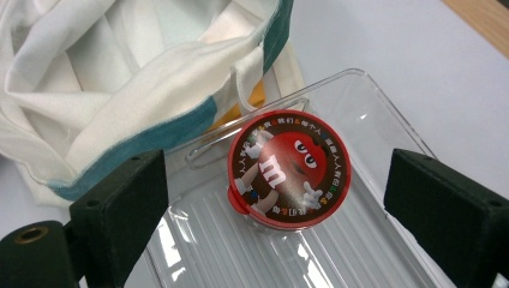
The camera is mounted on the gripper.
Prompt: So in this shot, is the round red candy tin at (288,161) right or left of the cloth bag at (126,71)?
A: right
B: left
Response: A

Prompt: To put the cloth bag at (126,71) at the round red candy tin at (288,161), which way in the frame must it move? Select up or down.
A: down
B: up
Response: A

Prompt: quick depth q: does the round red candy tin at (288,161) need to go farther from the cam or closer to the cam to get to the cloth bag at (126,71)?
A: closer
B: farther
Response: B

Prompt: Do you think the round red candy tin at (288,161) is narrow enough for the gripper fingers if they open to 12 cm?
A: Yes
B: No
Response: A

